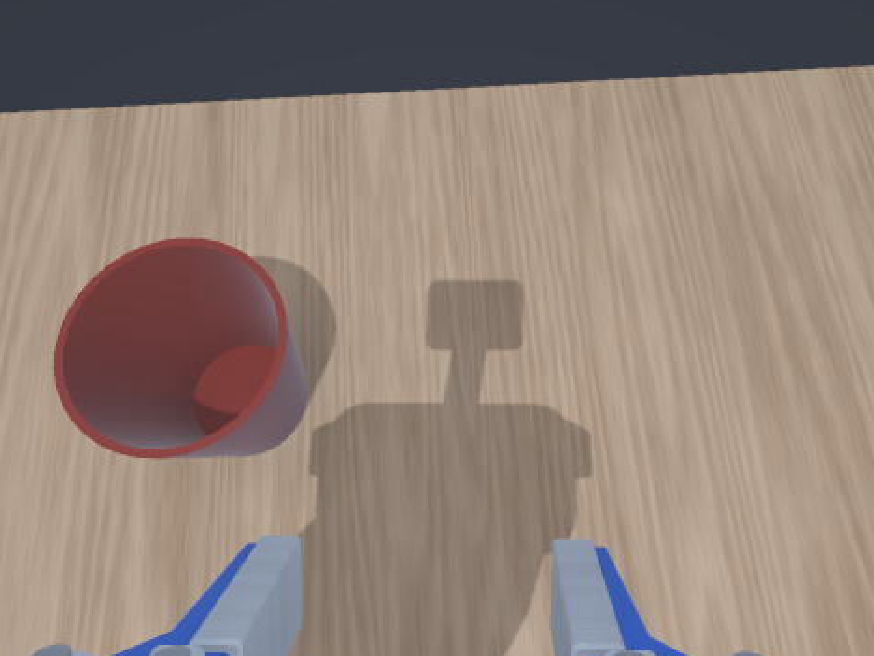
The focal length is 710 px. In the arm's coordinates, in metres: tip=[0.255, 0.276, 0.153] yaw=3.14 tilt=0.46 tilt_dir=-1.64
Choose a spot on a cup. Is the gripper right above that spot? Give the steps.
Cup: pixel (182, 356)
Where the gripper would land: (445, 561)
Offset right in the picture ≈ -0.120 m
Offset up in the picture ≈ 0.083 m
Picture right, in the arm's axes = (cos(yaw), sin(yaw)) = (cos(3.14), sin(3.14)) = (-1.000, 0.002)
Picture up, in the arm's axes = (-sin(yaw), cos(yaw)) = (-0.002, -1.000)
Move = offset right * picture right + offset up * picture up = -0.120 * (-1.000, 0.002) + 0.083 * (-0.002, -1.000) = (0.120, -0.083) m
Target = tip + move = (0.255, 0.276) + (0.120, -0.083) = (0.375, 0.193) m
Length of the move = sqrt(0.120^2 + (-0.083)^2) = 0.146 m
Lined up (within 0.02 m)? 0.146 >= 0.02, so no
